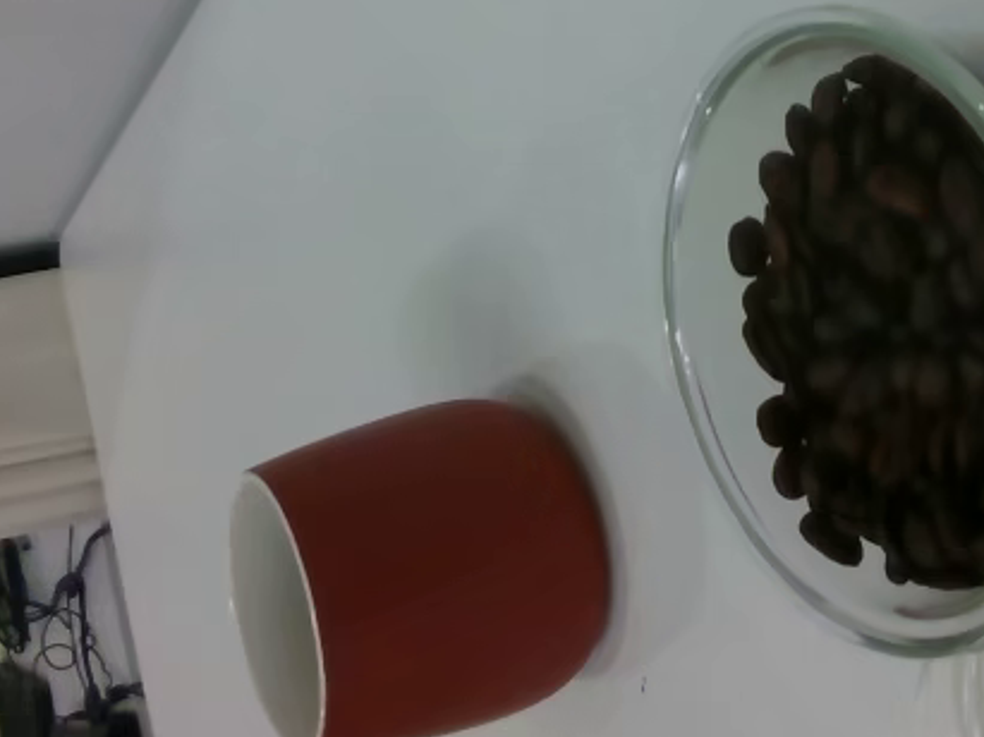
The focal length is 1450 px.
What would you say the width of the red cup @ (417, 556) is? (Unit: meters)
Something like 0.112 meters.

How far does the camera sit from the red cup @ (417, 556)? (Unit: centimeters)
It's roughly 38.1 centimeters from the lens.

